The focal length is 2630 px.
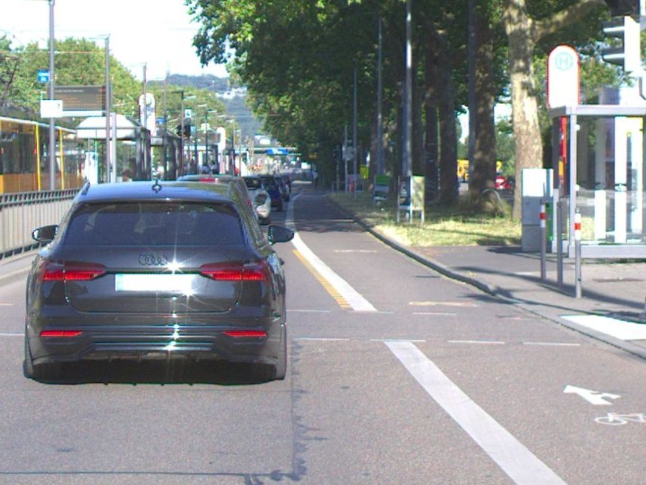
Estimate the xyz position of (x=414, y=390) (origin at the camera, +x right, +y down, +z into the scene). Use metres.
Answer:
(0.65, 1.04, 18.73)

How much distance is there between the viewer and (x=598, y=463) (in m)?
14.4

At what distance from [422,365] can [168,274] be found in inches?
154

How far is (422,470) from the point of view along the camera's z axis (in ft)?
45.9

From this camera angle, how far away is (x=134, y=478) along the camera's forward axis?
1337 cm

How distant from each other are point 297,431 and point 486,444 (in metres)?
1.23

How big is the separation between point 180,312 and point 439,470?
4019 mm

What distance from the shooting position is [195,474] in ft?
44.5

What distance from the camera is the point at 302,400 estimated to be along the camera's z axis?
703 inches

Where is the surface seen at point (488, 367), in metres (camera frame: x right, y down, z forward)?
(1.30, 0.98, 20.73)

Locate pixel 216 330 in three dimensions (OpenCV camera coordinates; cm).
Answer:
(-72, 58, 1761)

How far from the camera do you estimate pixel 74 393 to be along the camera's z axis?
59.6ft

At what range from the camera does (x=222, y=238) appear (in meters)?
17.7

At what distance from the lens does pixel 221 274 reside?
1767 cm

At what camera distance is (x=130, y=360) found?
57.9 feet

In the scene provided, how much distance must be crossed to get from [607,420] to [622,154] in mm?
27130
